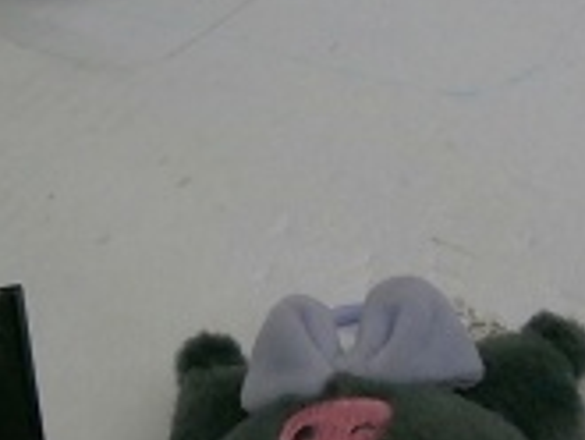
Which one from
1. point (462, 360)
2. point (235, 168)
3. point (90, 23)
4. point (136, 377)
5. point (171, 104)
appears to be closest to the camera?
point (462, 360)

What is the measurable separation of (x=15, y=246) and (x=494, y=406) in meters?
0.163

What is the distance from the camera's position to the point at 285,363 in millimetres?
139

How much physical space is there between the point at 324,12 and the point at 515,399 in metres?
0.221

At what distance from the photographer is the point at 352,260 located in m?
0.216

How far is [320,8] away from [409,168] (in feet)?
0.359

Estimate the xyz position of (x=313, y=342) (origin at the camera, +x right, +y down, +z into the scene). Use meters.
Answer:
(0.004, 0.023, 0.141)

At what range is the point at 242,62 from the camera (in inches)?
11.80

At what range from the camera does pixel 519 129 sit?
248mm

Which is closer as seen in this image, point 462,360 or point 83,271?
point 462,360

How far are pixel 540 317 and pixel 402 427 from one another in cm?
6.0

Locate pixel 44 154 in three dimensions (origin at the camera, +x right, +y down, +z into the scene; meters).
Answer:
(-0.086, -0.022, 0.273)

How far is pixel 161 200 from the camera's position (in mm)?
246

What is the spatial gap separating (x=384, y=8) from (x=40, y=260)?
17.0 cm

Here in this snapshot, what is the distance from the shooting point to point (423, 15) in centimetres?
30.7

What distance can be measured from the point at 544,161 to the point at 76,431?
15.5 cm

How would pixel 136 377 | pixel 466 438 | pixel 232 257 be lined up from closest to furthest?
pixel 466 438 < pixel 136 377 < pixel 232 257

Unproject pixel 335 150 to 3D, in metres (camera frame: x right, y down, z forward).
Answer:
(0.014, -0.022, 0.253)

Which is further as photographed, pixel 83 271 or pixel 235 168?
pixel 235 168

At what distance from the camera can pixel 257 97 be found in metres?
0.281

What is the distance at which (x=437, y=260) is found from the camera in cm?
21.2

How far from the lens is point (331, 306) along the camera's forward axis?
204 mm

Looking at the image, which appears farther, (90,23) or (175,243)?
(90,23)
